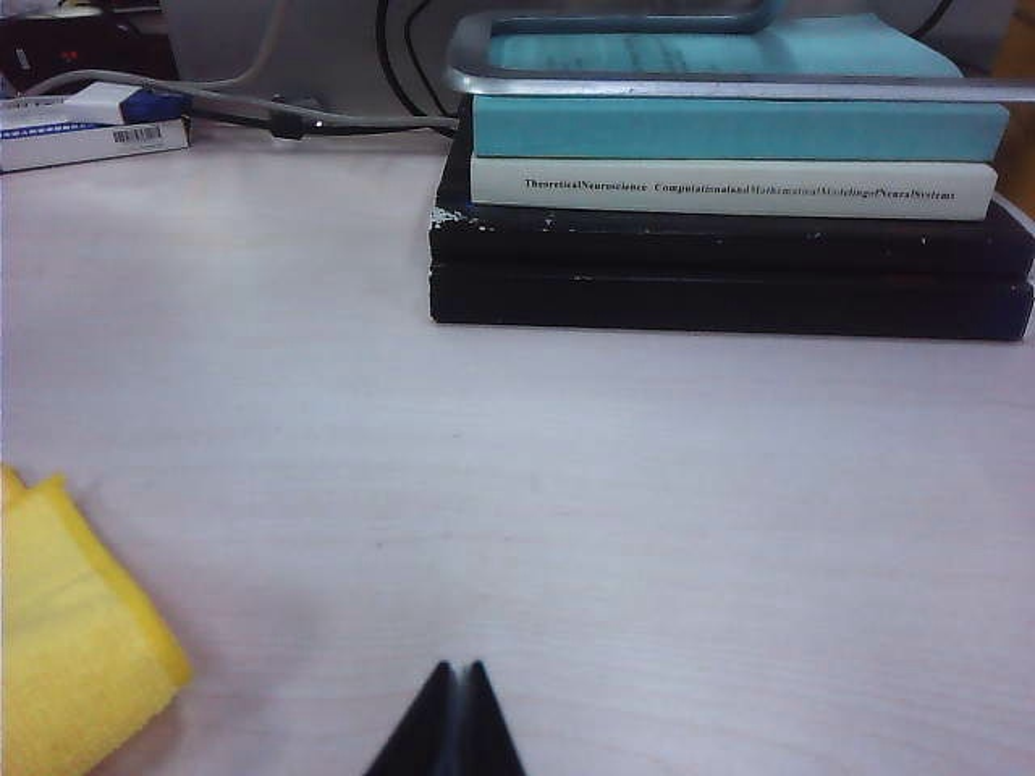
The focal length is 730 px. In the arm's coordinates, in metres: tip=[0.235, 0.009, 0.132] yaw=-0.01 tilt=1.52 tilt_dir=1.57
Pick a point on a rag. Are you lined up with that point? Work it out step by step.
Rag: pixel (65, 647)
Where the gripper would land, going straight down: below the image
Error right in the image ~ -0.112 m
Error up in the image ~ 0.057 m
Image right, in the arm's axes = (cos(yaw), sin(yaw)) = (cos(-0.01), sin(-0.01)) = (1.000, -0.010)
Image up, in the arm's axes = (-sin(yaw), cos(yaw)) = (0.010, 1.000)
Move = error right * image right + error up * image up = -0.112 * (1.000, -0.010) + 0.057 * (0.010, 1.000) = (-0.111, 0.058) m
Goal = tip + move = (0.235, 0.009) + (-0.111, 0.058) = (0.124, 0.067) m
Distance to move = sqrt((-0.111)**2 + 0.058**2) = 0.125 m
Lined up (within 0.02 m)? 0.125 >= 0.02, so no
